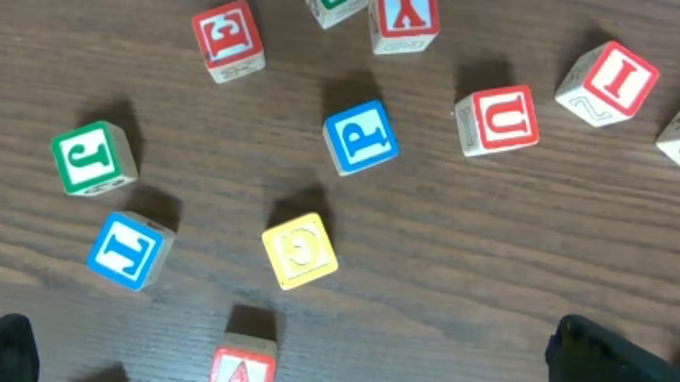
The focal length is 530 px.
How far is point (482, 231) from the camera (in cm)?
29.2
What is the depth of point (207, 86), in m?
0.300
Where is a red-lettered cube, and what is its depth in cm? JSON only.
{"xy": [223, 27], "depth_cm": 27.2}
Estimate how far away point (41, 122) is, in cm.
29.9
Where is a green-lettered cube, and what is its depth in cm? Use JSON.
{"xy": [92, 148], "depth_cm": 26.6}
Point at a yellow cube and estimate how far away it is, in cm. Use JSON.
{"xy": [295, 240], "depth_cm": 26.2}
